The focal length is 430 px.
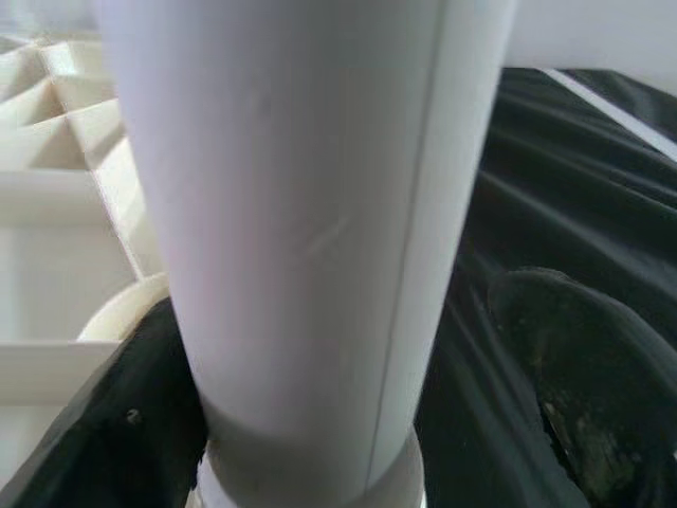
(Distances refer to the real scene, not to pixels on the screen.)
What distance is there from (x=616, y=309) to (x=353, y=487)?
0.05 m

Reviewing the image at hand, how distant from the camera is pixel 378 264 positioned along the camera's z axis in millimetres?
54

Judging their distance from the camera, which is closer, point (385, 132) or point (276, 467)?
point (385, 132)

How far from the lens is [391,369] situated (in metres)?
0.06

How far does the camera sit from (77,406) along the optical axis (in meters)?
0.06

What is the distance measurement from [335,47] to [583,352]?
0.06 meters

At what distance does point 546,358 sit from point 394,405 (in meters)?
0.03

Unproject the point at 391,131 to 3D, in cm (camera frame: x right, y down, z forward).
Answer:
(0.6, -1.3, 4.6)

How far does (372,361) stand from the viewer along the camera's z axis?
5.8 cm

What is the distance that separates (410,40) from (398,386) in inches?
1.85

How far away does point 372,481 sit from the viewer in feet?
0.23

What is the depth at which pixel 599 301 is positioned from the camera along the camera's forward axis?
74 mm

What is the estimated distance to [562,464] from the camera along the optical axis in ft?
0.23

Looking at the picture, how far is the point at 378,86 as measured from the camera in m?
0.04

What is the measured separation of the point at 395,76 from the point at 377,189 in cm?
1.2

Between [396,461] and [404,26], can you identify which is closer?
[404,26]

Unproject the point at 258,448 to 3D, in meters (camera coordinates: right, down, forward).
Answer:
(-0.012, 0.031, 0.065)

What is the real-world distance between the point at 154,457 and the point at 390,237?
45 millimetres

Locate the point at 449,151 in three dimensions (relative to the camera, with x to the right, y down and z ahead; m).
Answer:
(0.014, -0.012, 0.053)

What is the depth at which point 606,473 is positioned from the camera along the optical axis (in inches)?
2.43

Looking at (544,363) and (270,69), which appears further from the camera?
(544,363)
